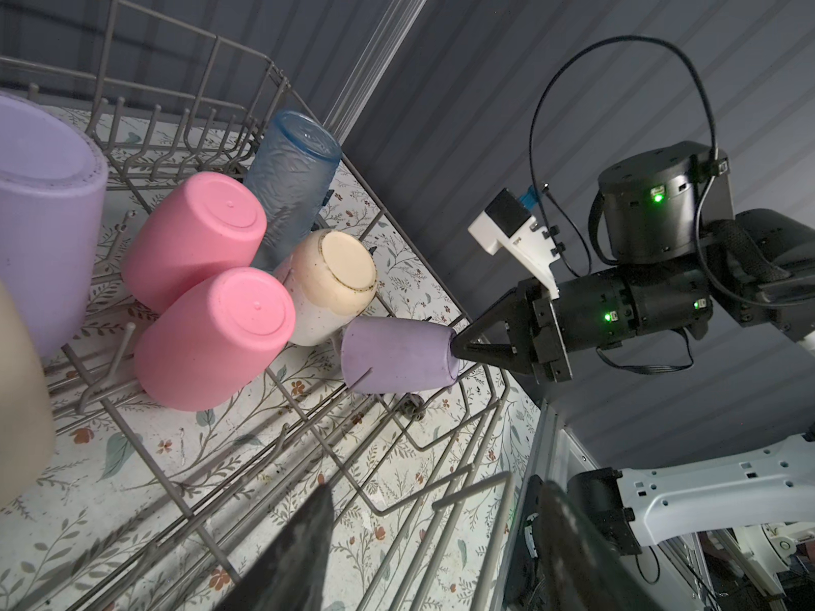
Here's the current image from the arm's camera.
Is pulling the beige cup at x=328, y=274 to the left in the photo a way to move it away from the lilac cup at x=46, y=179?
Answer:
no
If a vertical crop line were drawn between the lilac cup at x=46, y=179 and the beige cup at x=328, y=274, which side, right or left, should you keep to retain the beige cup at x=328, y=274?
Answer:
right
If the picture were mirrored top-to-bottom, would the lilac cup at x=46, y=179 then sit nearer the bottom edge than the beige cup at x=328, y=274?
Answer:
yes
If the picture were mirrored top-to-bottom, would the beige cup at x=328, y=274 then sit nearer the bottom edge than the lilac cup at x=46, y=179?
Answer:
no
